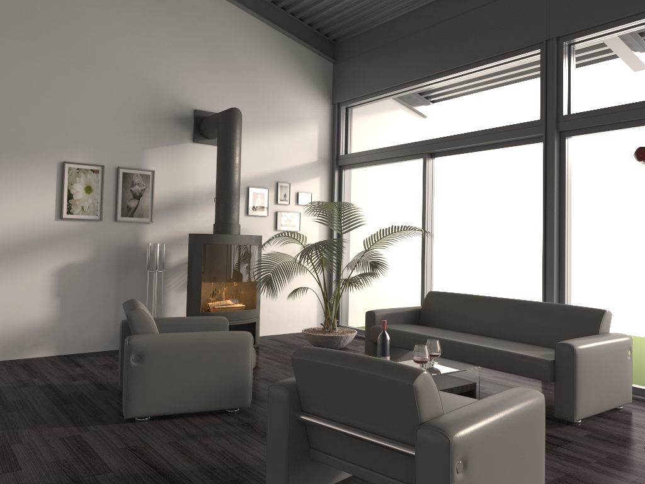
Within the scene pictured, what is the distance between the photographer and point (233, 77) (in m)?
6.75

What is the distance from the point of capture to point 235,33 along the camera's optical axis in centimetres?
678

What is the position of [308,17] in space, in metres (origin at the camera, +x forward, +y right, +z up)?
(7.21, -0.18, 2.61)

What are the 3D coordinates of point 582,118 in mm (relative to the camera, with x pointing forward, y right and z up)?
(4837, 2257, 880)

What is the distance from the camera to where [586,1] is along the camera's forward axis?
190 inches

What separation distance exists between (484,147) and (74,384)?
4416 mm

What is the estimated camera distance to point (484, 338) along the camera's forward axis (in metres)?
4.64

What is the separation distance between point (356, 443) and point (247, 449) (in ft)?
3.54

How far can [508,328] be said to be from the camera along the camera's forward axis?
4759mm

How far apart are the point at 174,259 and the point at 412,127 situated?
168 inches

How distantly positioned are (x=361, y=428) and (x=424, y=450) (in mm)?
367

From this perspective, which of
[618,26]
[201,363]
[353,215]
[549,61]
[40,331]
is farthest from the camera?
[353,215]

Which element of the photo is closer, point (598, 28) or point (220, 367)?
point (220, 367)

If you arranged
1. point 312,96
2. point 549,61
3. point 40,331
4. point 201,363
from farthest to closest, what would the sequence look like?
point 312,96
point 40,331
point 549,61
point 201,363

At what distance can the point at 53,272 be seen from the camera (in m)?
5.51

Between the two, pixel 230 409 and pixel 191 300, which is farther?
pixel 191 300

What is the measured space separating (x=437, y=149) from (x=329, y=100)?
207 centimetres

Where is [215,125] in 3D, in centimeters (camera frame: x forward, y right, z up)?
(613, -117, 104)

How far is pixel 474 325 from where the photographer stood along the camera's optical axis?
5.03m

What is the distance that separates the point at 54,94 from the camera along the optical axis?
5.55 meters

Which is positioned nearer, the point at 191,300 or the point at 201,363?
the point at 201,363

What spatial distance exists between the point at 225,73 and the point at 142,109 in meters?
1.15

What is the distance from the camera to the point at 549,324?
448cm
